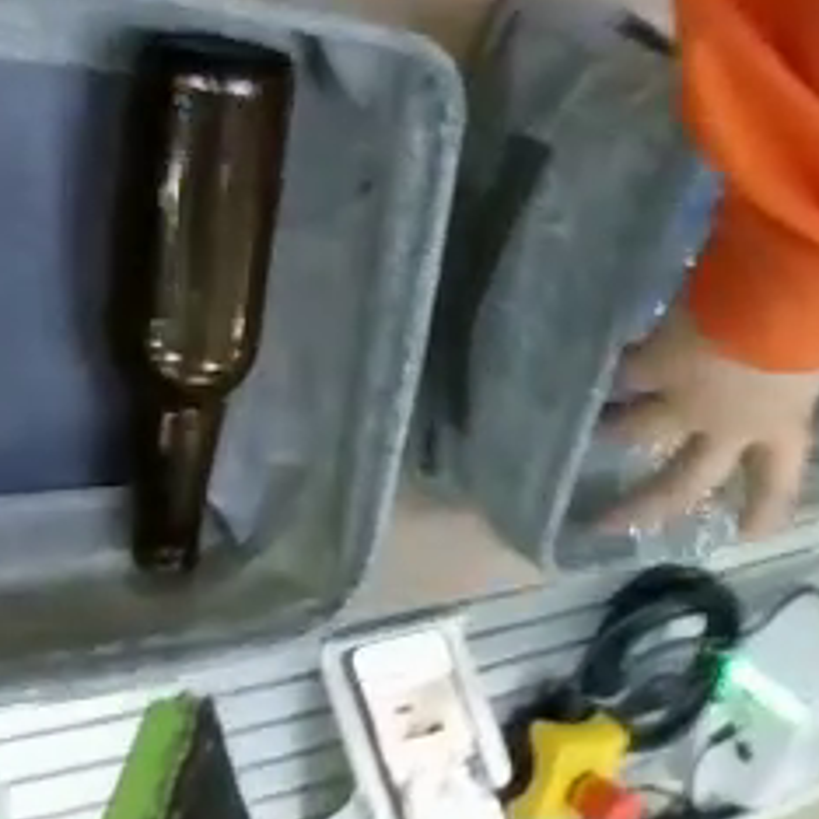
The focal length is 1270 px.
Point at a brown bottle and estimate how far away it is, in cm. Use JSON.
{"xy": [208, 117], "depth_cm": 38.9}
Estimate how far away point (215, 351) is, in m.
0.420
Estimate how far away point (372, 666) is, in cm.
76.3
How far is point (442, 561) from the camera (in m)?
0.605
